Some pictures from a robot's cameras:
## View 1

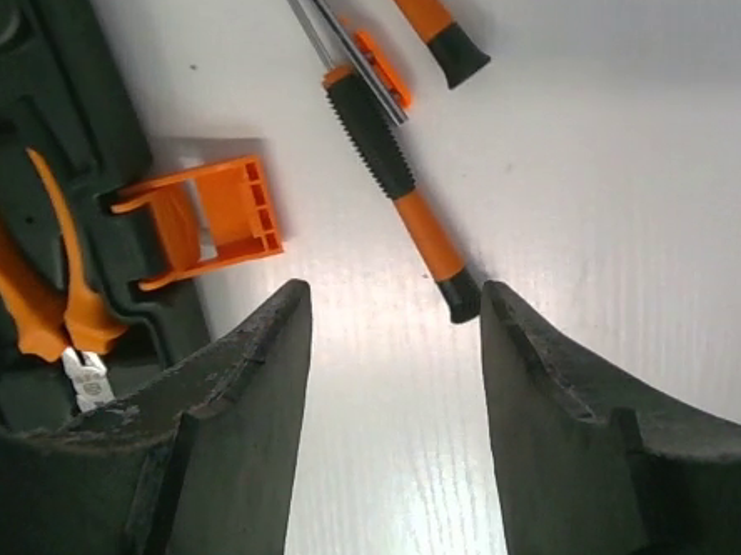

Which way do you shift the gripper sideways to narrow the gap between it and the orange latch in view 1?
left

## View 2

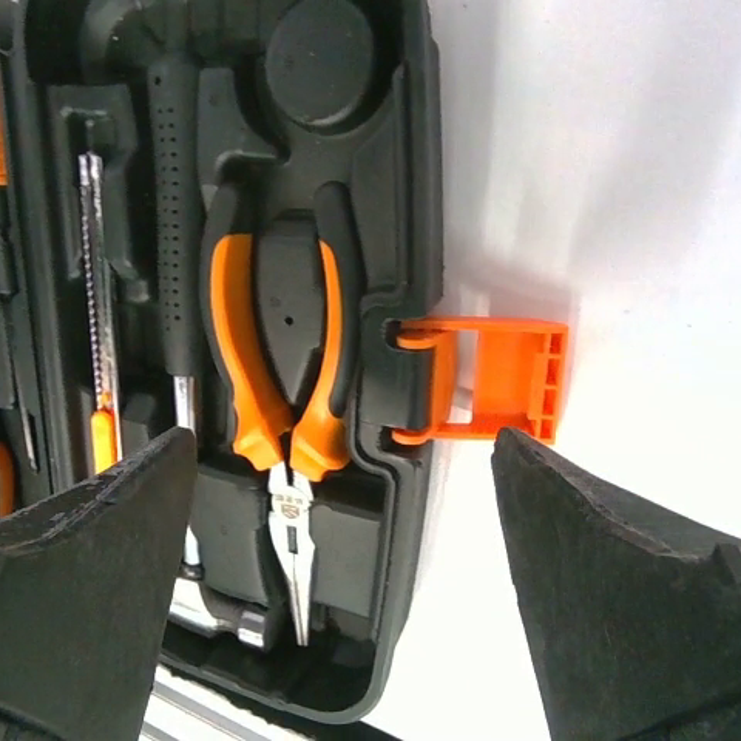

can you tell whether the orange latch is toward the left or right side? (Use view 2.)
right

